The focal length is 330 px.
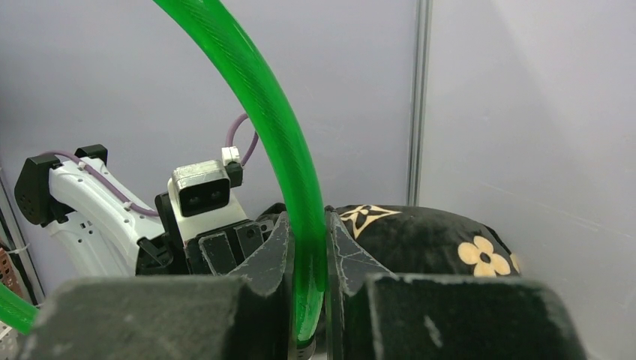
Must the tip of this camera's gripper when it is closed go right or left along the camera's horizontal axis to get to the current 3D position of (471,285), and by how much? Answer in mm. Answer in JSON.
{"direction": "right", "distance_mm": 18}

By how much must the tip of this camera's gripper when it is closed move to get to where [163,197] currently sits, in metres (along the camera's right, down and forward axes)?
(-0.163, 0.001, 0.198)

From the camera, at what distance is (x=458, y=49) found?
79.9 cm

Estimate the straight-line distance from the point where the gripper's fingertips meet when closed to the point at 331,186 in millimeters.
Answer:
798

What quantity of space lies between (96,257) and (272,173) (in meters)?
0.466

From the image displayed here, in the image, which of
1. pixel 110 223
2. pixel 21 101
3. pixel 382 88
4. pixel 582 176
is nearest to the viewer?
pixel 110 223

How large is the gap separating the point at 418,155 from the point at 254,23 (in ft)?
1.945

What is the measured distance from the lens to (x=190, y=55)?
72.0cm

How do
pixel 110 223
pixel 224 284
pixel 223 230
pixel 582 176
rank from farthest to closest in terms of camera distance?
1. pixel 582 176
2. pixel 110 223
3. pixel 223 230
4. pixel 224 284

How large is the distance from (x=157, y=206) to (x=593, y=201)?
2.325 feet

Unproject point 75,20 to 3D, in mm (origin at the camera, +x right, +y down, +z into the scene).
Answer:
(-475, -316, 633)

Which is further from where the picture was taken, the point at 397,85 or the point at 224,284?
the point at 397,85

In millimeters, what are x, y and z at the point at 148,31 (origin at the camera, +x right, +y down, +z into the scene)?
(-355, -315, 679)

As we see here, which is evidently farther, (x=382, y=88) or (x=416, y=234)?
(x=382, y=88)

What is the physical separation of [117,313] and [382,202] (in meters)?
1.023

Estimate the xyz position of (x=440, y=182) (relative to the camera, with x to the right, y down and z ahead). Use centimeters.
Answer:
(35.9, 0.4, 93.4)

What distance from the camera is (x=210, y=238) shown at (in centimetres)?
26.0

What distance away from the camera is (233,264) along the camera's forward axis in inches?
10.24

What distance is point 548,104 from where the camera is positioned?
0.621m

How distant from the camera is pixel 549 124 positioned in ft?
2.056

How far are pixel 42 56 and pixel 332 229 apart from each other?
2.604ft

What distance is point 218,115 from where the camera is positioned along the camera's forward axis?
0.778 m

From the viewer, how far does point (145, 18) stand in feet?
2.198

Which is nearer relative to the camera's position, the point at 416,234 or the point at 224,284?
the point at 224,284

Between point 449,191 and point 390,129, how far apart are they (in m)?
0.245

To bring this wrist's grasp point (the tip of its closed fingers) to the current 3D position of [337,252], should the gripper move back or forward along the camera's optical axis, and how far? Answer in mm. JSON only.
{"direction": "back", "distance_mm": 54}

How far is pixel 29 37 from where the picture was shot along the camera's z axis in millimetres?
618
